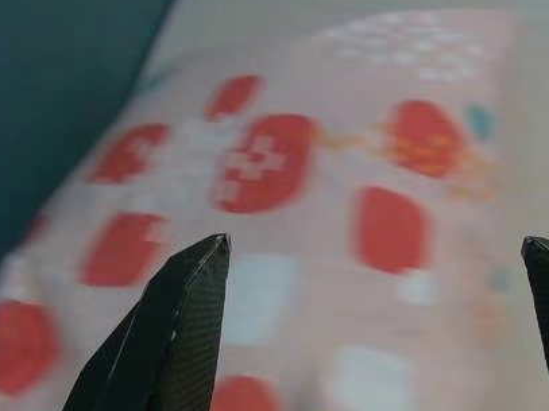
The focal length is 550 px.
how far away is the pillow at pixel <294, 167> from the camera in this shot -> 0.360 metres
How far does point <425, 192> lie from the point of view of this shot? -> 0.345 metres
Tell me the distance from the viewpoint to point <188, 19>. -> 0.762 metres
